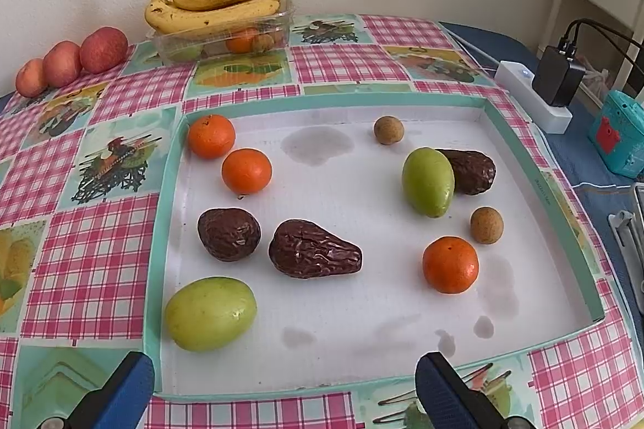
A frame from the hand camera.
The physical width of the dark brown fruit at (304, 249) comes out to 0.030 meters.
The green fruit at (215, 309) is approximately 0.049 meters in width.
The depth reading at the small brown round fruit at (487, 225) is 0.199 meters.
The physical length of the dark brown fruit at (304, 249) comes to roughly 0.050 meters.
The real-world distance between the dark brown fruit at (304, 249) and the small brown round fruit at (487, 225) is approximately 0.129 meters.
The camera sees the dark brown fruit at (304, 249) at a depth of 0.189 meters.
